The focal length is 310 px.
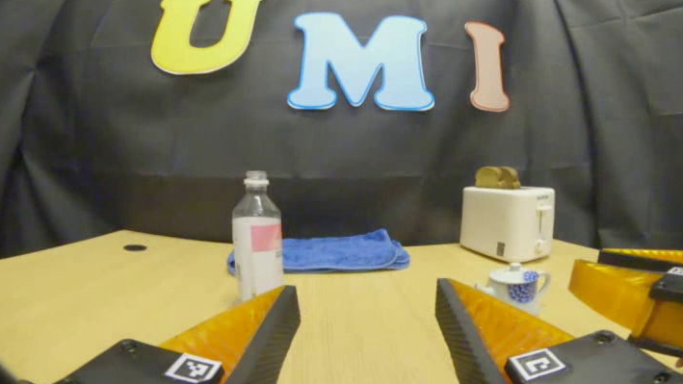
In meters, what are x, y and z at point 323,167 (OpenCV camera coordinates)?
(-0.043, -0.064, 0.721)

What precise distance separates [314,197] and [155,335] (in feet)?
1.680

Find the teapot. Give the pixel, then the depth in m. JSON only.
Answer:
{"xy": [517, 284], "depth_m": 0.290}

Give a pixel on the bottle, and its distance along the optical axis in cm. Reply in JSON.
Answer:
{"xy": [257, 239], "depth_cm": 36.7}

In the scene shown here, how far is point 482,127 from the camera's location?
0.766 meters

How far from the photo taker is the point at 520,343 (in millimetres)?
82

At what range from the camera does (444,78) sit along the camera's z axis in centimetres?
73.6

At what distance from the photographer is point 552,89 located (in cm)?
75.2

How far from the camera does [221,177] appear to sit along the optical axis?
709 mm

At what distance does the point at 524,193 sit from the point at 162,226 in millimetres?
868

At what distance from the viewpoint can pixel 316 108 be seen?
0.707 m

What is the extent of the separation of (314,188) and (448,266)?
0.363m

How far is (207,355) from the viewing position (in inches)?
3.34

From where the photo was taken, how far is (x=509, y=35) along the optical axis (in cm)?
75.0

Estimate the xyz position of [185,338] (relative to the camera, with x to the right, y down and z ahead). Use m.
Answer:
(-0.058, 0.064, 0.092)

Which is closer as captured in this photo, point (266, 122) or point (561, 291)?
point (561, 291)

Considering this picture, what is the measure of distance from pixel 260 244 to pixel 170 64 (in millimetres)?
659

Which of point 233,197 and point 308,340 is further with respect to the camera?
point 233,197
